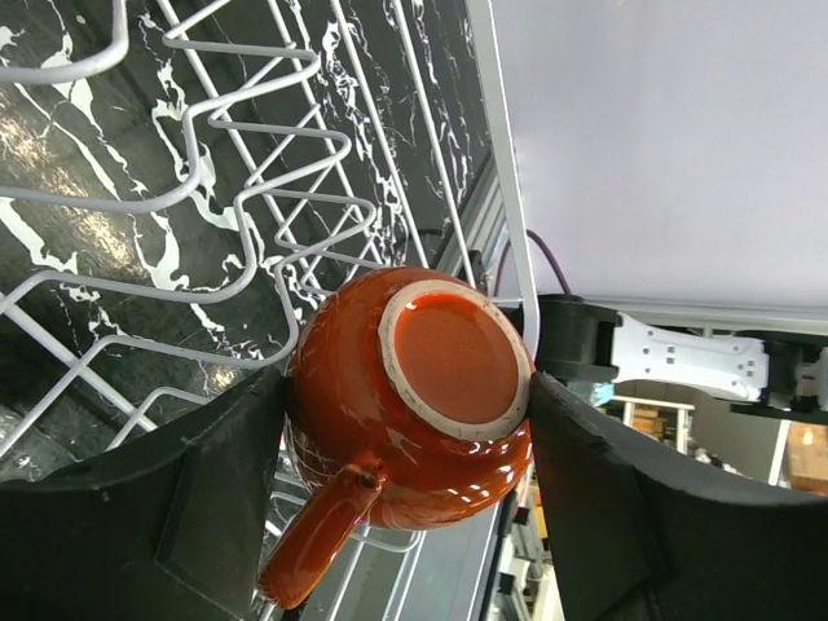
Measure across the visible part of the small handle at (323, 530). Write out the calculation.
Physical size: about 1.2 cm
Edges: (299, 513), (342, 543)
Size in pixels = sqrt((342 - 299)^2 + (543 - 513)^2) = 52 px
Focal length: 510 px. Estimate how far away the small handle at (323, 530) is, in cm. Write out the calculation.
Depth = focal length * physical size / size in pixels = 510 * 1.2 / 52 = 11.8 cm
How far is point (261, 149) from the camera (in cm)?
25.9
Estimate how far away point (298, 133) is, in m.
0.28
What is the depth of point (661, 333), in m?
0.47
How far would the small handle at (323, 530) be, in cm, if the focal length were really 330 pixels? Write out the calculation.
Depth = focal length * physical size / size in pixels = 330 * 1.2 / 52 = 7.6 cm
